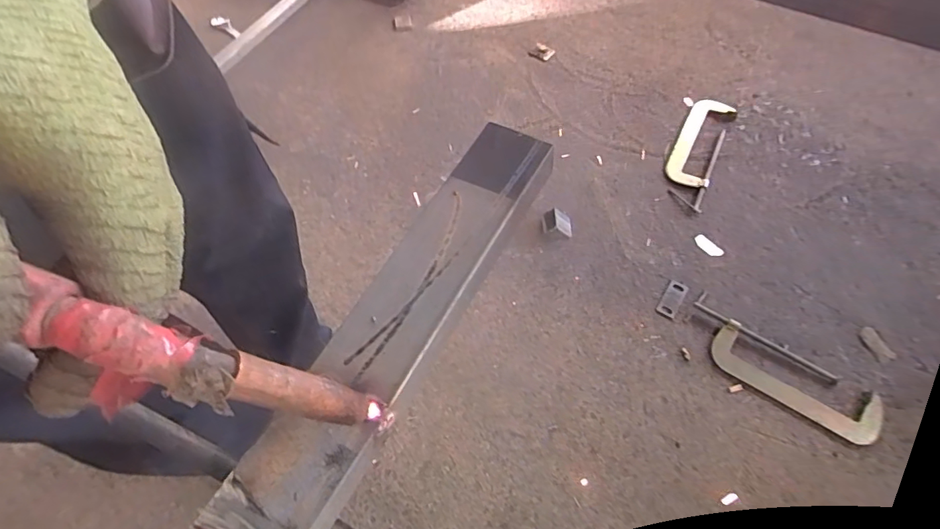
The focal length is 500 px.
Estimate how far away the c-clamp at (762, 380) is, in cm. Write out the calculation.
Edge pixels: (693, 304), (883, 416)
Physical span ≈ 45.5 cm
Span in pixels = √((883 − 693)² + (416 − 304)²) = 221 px
Depth = focal length × physical span / span in pixels = 500 × 45.5 / 221 = 102.9 cm
